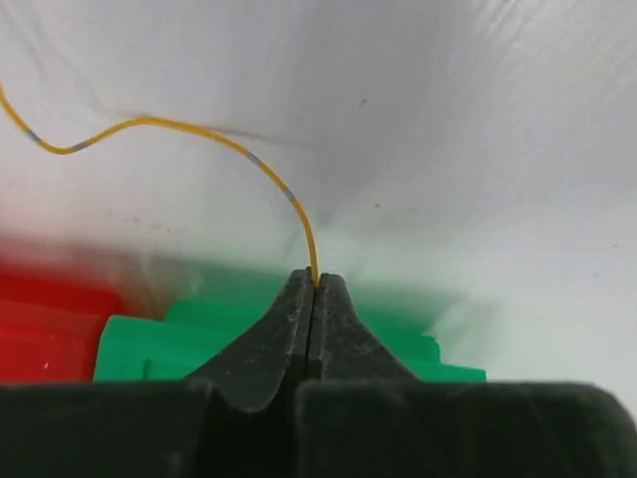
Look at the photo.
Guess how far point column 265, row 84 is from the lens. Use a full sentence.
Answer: The range from the camera to point column 265, row 84 is 12.6 cm.
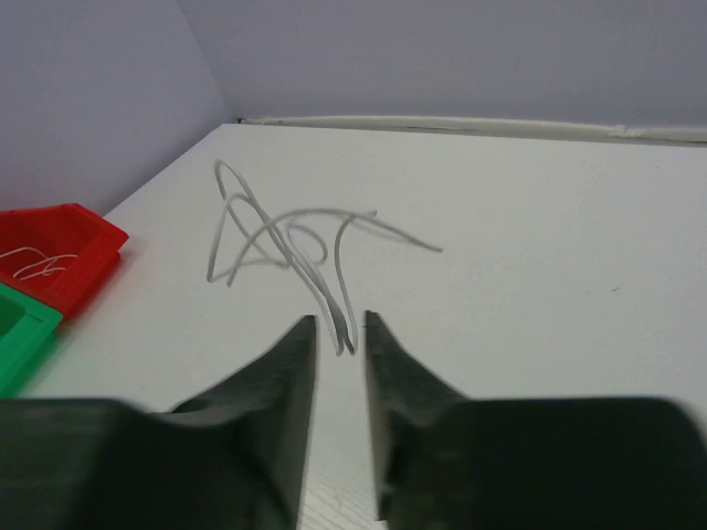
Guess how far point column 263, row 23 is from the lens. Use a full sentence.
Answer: The range from the camera to point column 263, row 23 is 62.1 cm.
